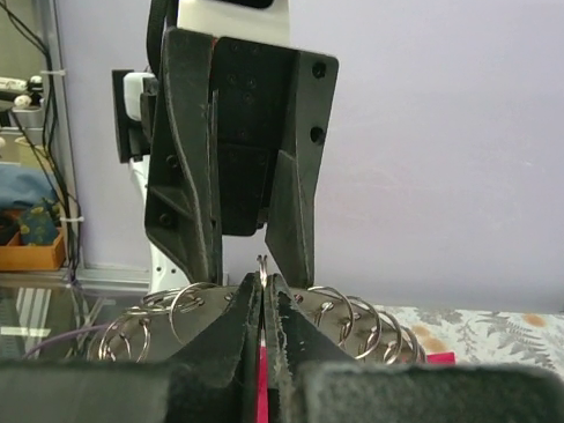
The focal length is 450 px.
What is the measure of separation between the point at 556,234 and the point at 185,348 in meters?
0.977

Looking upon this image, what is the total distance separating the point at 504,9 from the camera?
28.65 inches

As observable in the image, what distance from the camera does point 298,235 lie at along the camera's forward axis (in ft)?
0.625

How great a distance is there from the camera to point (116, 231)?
0.857 m

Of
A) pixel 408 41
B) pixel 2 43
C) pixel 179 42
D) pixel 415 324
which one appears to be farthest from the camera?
pixel 2 43

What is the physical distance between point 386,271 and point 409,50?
1.362 ft

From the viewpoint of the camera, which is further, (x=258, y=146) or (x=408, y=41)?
(x=408, y=41)

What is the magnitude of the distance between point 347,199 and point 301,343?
772 mm

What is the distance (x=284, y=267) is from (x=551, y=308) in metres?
0.965

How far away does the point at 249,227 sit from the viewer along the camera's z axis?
24.6cm

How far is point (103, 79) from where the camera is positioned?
742 mm

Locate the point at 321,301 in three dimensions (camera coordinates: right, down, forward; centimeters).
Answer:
(1.4, 3.1, 15.4)

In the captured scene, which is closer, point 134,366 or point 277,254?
point 134,366

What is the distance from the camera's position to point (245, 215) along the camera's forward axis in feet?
0.799

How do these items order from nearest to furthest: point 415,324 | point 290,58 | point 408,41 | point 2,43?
point 290,58
point 408,41
point 415,324
point 2,43

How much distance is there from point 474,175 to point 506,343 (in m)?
0.302

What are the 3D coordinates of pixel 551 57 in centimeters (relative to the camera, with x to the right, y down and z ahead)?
(44.3, -25.3, 75.8)

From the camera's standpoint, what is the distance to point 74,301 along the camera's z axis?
78.6 cm

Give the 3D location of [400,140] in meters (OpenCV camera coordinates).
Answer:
(0.208, -0.125, 0.807)

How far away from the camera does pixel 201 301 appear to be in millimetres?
152

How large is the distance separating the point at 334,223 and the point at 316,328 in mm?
777

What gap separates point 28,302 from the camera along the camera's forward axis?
0.768 metres

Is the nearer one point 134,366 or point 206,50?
point 134,366
